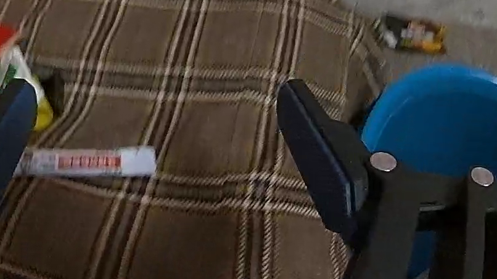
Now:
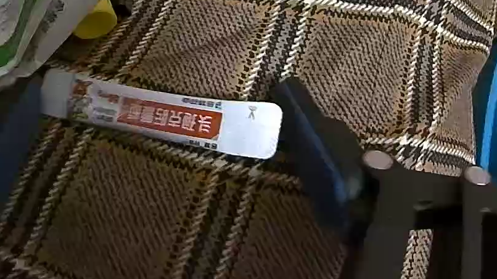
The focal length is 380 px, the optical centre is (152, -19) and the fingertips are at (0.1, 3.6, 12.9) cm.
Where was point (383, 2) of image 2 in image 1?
[234, 90]
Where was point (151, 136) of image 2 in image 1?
[77, 177]
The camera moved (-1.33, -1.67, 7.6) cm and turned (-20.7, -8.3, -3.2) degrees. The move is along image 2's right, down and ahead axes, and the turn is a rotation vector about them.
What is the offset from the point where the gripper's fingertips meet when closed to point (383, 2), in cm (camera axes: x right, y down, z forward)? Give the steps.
Same point in image 1: (234, 90)
Lens distortion: too large to triangulate
Depth by eye ≈ 12.0 cm
Right of the camera ≈ 8.4 cm
Down from the camera ≈ 0.8 cm
From the fingertips = (right, down, depth) - fingertips = (8.4, 0.8, 12.0) - (0.1, 3.6, 12.9) = (8.3, -2.8, -0.9) cm
Is that point where the fingertips would close? no
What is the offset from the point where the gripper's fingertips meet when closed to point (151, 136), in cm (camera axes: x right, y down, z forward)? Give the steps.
Same point in image 1: (77, 177)
Lens distortion: too large to triangulate
Depth by eye ≈ 10.6 cm
Right of the camera ≈ 0.0 cm
Down from the camera ≈ 4.6 cm
From the fingertips = (right, down, depth) - fingertips = (0.0, 4.6, 10.6) - (0.1, 3.6, 12.9) = (-0.1, 1.0, -2.3) cm
Is that point where the fingertips would close? yes
